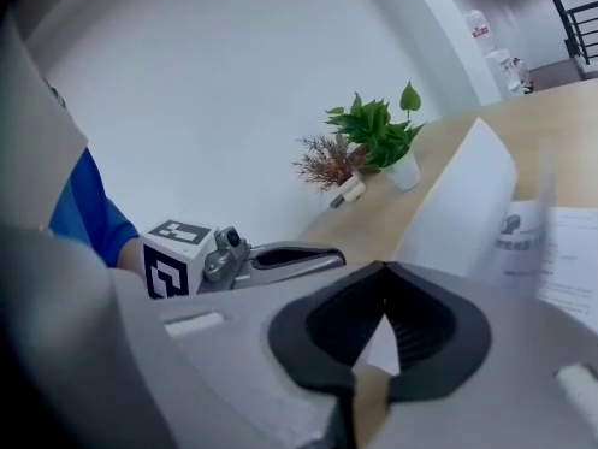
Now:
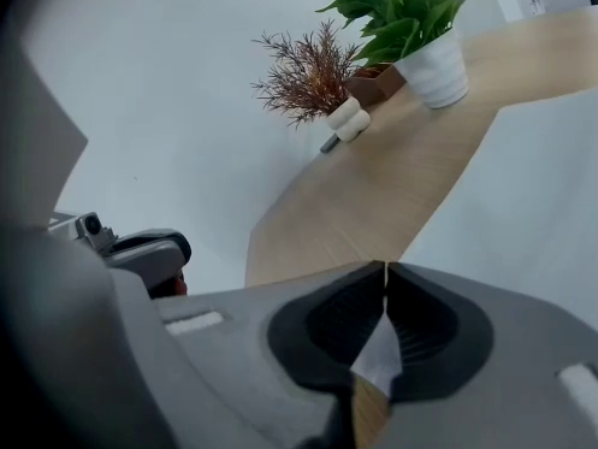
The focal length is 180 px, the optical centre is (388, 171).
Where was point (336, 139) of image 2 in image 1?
[341, 198]
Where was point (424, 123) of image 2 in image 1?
[394, 198]
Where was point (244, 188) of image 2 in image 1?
[273, 228]
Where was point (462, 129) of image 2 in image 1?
[410, 205]
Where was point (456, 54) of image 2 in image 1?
[411, 163]
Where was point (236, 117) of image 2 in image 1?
[272, 177]
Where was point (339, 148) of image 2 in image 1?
[344, 206]
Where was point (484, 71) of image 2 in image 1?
[433, 165]
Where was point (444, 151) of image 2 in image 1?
[399, 217]
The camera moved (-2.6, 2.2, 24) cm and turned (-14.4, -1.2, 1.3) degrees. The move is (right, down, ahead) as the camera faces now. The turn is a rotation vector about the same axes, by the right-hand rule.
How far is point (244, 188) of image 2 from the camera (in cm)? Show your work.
In image 1: (273, 228)
Lens distortion: too large to triangulate
Depth ≈ 45.2 cm
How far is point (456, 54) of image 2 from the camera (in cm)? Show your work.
In image 1: (411, 163)
Lens distortion: too large to triangulate
Depth ≈ 22.0 cm
